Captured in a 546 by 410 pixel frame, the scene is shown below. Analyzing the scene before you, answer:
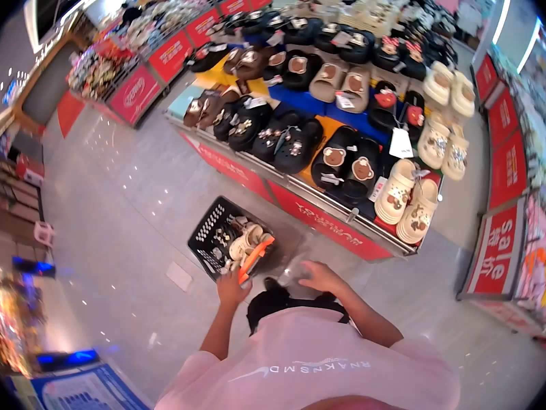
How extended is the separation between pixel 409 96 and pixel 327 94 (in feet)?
1.179

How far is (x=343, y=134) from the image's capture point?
0.713 meters

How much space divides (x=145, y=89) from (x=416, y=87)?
3.102m

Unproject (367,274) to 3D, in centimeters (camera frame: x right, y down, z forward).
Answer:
(71.3, 52.8, 141.2)

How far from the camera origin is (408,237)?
0.600m

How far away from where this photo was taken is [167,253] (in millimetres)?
1698

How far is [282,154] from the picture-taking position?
2.416ft

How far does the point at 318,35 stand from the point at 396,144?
1.684 ft

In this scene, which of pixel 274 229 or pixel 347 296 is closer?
pixel 347 296

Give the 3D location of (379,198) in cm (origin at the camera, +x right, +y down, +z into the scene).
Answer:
(36.4, -2.1, 65.0)

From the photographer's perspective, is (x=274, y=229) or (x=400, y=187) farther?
(x=274, y=229)

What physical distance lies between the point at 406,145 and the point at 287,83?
50.1cm

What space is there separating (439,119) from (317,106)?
1.686 ft

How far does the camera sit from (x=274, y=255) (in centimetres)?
160.7

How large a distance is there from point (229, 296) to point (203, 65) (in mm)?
1051

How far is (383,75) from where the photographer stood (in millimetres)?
685

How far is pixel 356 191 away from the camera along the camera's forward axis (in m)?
0.675

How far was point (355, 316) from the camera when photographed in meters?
0.427

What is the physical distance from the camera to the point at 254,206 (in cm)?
184.6

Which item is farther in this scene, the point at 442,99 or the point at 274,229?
the point at 274,229

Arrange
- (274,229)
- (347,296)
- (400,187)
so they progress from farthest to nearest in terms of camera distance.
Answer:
(274,229), (400,187), (347,296)

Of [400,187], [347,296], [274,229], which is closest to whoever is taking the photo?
[347,296]

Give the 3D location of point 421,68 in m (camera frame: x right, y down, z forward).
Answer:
(0.554, -0.513, 0.507)
